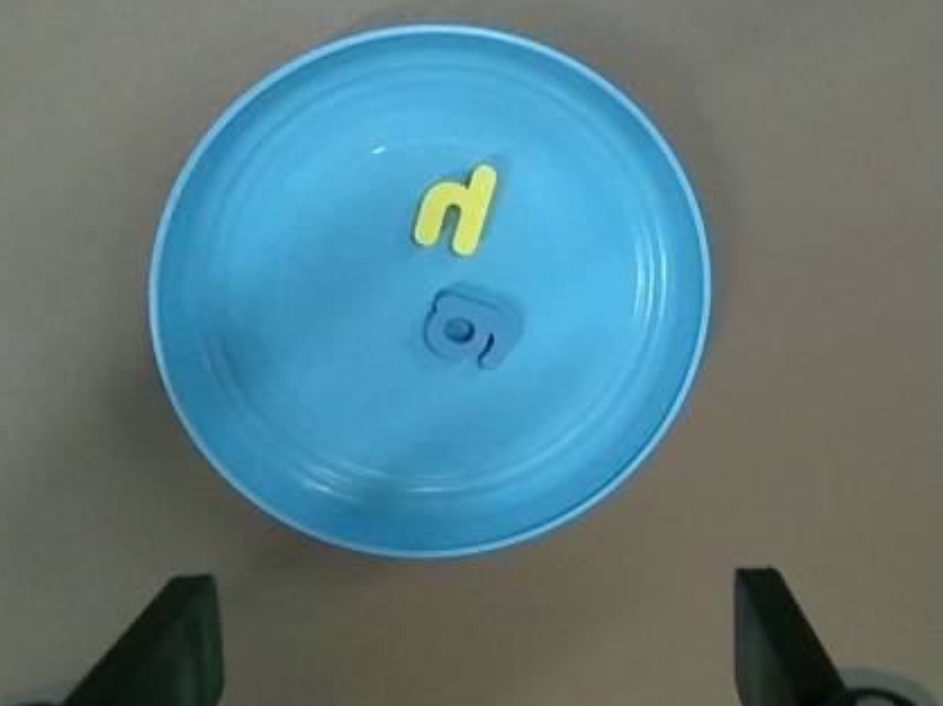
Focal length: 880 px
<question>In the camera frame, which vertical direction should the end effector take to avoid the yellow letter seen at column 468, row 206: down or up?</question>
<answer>down</answer>
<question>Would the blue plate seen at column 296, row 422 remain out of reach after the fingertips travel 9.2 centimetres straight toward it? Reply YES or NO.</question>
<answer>YES</answer>
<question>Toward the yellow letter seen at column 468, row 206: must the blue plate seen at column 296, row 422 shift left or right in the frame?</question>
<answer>right</answer>
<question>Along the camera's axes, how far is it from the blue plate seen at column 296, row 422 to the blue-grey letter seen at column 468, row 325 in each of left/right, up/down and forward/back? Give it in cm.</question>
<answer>right 6.5 centimetres / up 3.7 centimetres / forward 0.1 centimetres</answer>
